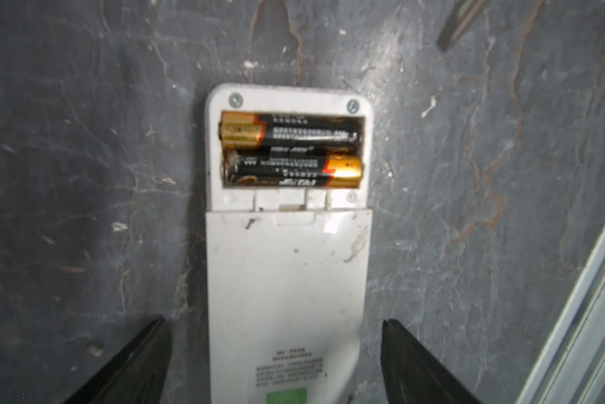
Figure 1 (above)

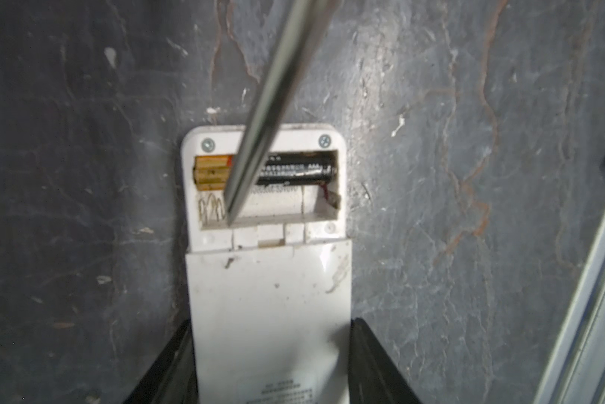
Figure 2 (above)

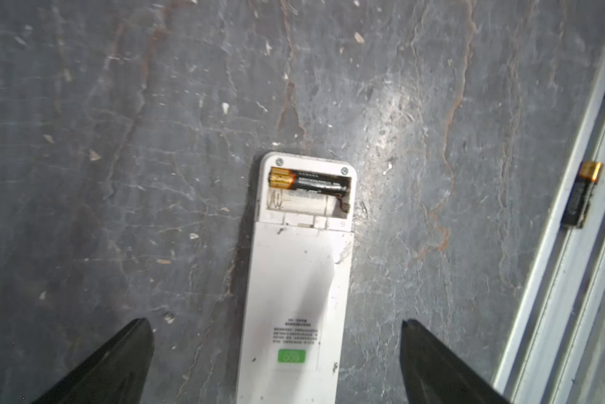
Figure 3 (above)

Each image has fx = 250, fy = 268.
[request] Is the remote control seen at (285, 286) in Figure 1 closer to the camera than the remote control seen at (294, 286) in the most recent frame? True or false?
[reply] true
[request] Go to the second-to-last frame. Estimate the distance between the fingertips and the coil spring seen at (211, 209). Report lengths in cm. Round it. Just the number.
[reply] 5
